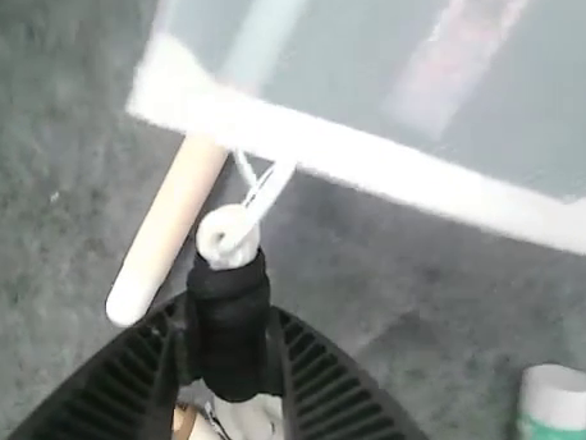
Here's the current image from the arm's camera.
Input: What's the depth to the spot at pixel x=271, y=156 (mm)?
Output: 160
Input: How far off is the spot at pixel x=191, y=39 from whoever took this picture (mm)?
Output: 151
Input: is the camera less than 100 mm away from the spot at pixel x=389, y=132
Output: no
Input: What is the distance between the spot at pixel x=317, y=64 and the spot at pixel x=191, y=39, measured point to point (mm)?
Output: 34
